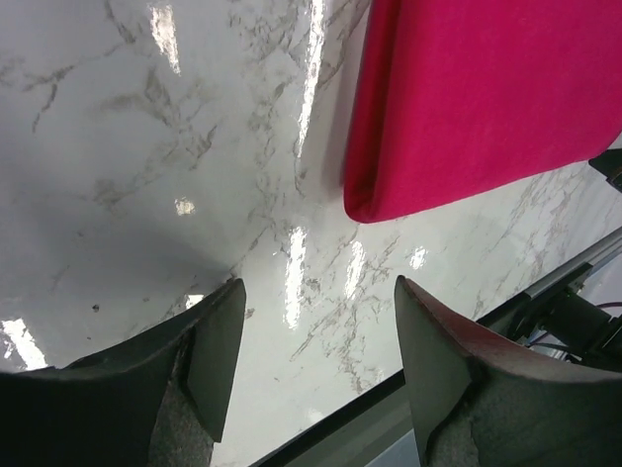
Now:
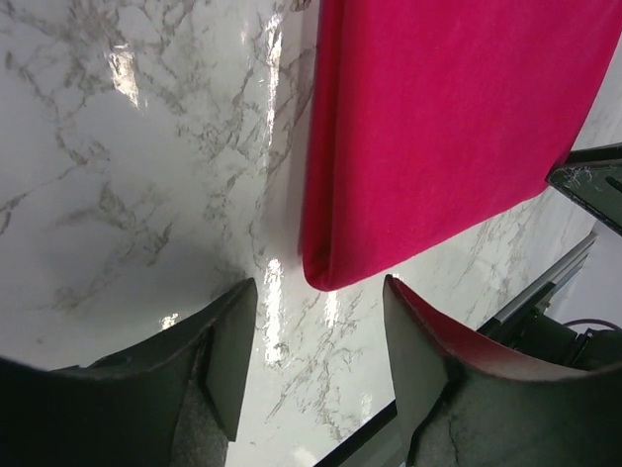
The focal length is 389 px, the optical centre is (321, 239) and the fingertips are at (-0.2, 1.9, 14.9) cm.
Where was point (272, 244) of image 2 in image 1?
[314, 168]
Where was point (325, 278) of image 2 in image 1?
[366, 211]
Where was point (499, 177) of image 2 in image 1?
[555, 129]
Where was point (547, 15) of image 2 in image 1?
out of view
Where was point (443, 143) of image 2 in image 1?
[503, 78]
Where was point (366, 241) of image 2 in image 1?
[412, 175]
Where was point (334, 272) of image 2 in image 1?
[376, 204]
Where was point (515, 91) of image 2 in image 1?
[587, 30]
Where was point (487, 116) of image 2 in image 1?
[552, 55]
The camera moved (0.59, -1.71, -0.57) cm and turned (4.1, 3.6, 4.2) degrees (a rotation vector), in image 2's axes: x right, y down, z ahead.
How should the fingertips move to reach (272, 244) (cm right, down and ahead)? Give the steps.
Match in image 1: (314, 168)
Lens distortion: small
Corrected for the turn = (314, 168) rotated by (-4.1, -3.6, -4.2) degrees = (286, 198)
Shift in y = 198 − 244 = -46 px
Pixels from centre = 198 − 239 = -41 px
Depth = (focal length × move down − pixels from centre × move ahead) / shift = (389 × (-1.71) − (-41) × (-0.57)) / (-46) = (-665.19 − 23.37) / (-46) = -688.56 / (-46) = 15.0 cm
Right of the camera = (x − centre x) × depth / focal length = (272 − 321) × 15.0 / 389 = -1.9 cm
Down from the camera = (y − centre y) × depth / focal length = (244 − 239) × 15.0 / 389 = 0.2 cm
From the fingertips = (right, down, depth) − fingertips = (-1.9, 0.2, 15.0) − (-0.2, 1.9, 14.9) = (-1.7, -1.7, 0.1) cm
Would the fingertips close on that exact spot? maybe
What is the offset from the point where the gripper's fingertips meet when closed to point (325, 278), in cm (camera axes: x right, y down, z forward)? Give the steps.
Match in image 1: (366, 211)
Lens distortion: small
Corrected for the turn = (366, 211) rotated by (-4.1, -3.6, -4.2) degrees = (340, 237)
Shift in y = 237 − 278 = -41 px
Pixels from centre = 237 − 239 = -2 px
Depth = (focal length × move down − pixels from centre × move ahead) / shift = (389 × (-1.71) − (-2) × (-0.57)) / (-41) = (-665.19 − 1.14) / (-41) = -666.33 / (-41) = 16.3 cm
Right of the camera = (x − centre x) × depth / focal length = (325 − 321) × 16.3 / 389 = 0.2 cm
Down from the camera = (y − centre y) × depth / focal length = (278 − 239) × 16.3 / 389 = 1.6 cm
From the fingertips = (right, down, depth) − fingertips = (0.2, 1.6, 16.3) − (-0.2, 1.9, 14.9) = (0.4, -0.3, 1.4) cm
Would the fingertips close on that exact spot? maybe
